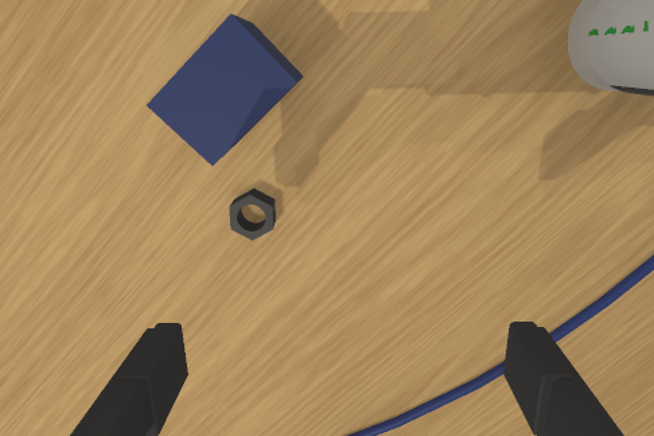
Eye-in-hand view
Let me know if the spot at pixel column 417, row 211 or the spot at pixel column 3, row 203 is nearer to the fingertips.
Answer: Looks like the spot at pixel column 417, row 211.
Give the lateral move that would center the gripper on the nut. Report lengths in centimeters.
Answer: Looks like 4.5 centimetres left.
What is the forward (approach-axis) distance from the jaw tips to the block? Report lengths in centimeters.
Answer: The block is 4.2 centimetres ahead.
